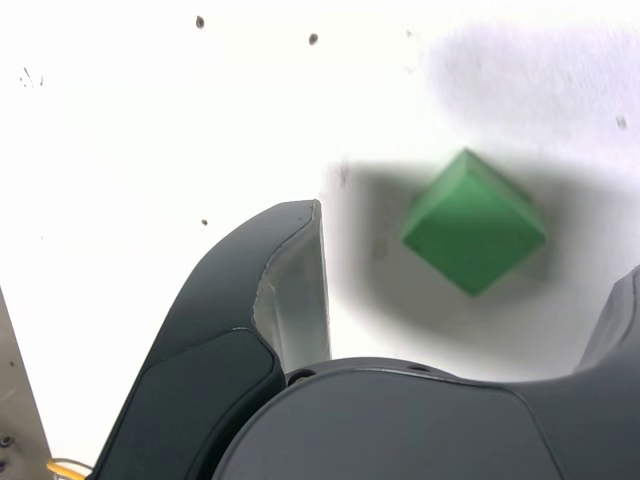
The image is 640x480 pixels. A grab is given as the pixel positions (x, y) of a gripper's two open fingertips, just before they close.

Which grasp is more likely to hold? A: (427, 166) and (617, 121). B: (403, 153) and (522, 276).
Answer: B

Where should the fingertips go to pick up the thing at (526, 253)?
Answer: [[434, 271], [511, 144]]

